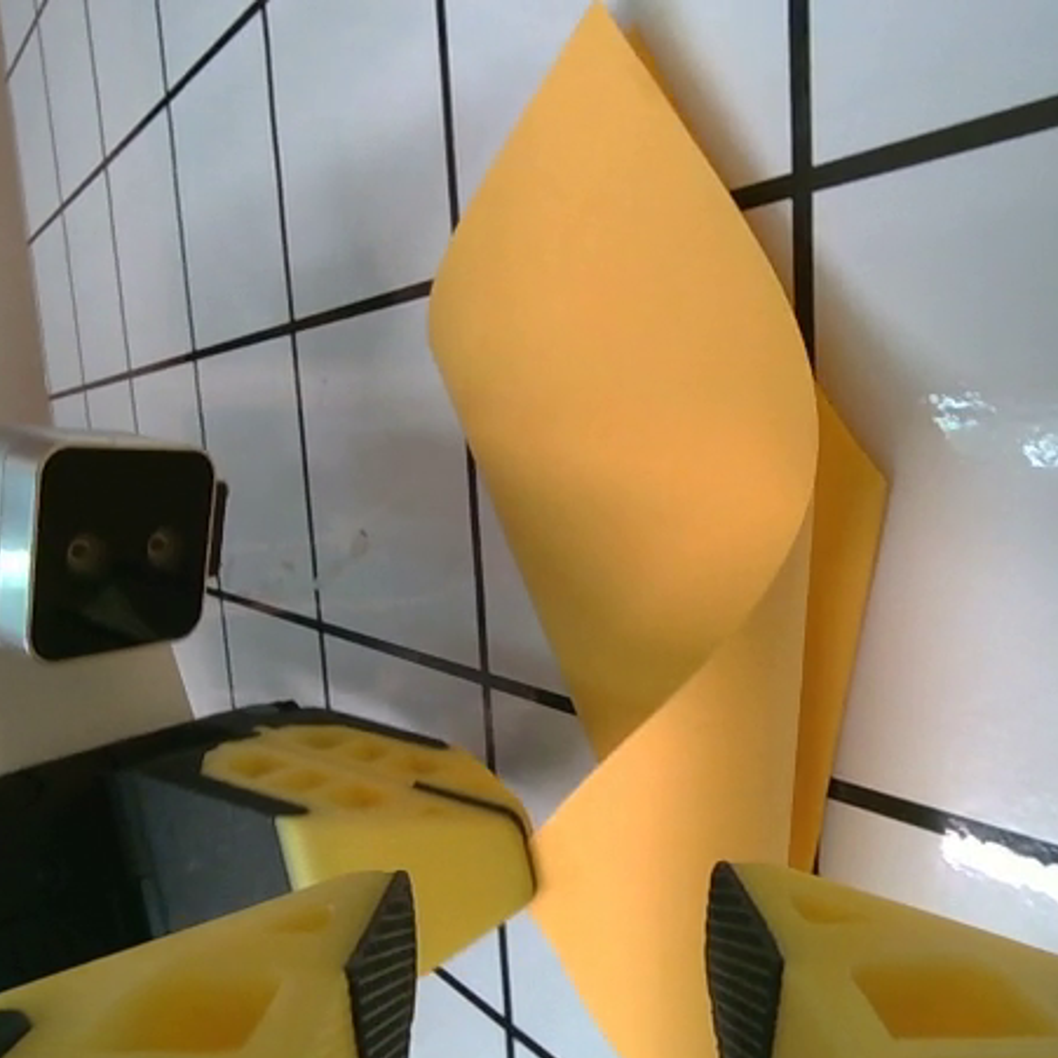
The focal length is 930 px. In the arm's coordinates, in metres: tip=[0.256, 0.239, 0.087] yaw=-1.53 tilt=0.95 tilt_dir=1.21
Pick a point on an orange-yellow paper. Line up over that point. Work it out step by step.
Orange-yellow paper: at (618, 346)
Spot straight below the gripper: (962, 749)
Offset right in the picture ≈ -0.070 m
Offset up in the picture ≈ 0.066 m
Picture right, in the arm's axes = (cos(yaw), sin(yaw)) = (cos(-1.53), sin(-1.53)) = (0.041, -0.999)
Picture up, in the arm's axes = (-sin(yaw), cos(yaw)) = (0.999, 0.041)
Move = offset right * picture right + offset up * picture up = -0.070 * (0.041, -0.999) + 0.066 * (0.999, 0.041) = (0.063, 0.073) m
New position = tip + move = (0.256, 0.239) + (0.063, 0.073) = (0.319, 0.312) m
Distance to move = sqrt(0.063^2 + 0.073^2) = 0.096 m
Lined up to begin with (within 0.02 m)? 0.096 >= 0.02, so no
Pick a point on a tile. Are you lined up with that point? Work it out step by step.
Tile: at (383, 428)
Spot straight below the gripper: (962, 749)
Offset right in the picture ≈ -0.172 m
Offset up in the picture ≈ 0.053 m
Picture right, in the arm's axes = (cos(yaw), sin(yaw)) = (cos(-1.53), sin(-1.53)) = (0.041, -0.999)
Picture up, in the arm's axes = (-sin(yaw), cos(yaw)) = (0.999, 0.041)
Move = offset right * picture right + offset up * picture up = -0.172 * (0.041, -0.999) + 0.053 * (0.999, 0.041) = (0.046, 0.174) m
New position = tip + move = (0.256, 0.239) + (0.046, 0.174) = (0.302, 0.413) m
Distance to move = sqrt(0.046^2 + 0.174^2) = 0.180 m
Lined up (within 0.02 m)? 0.180 >= 0.02, so no
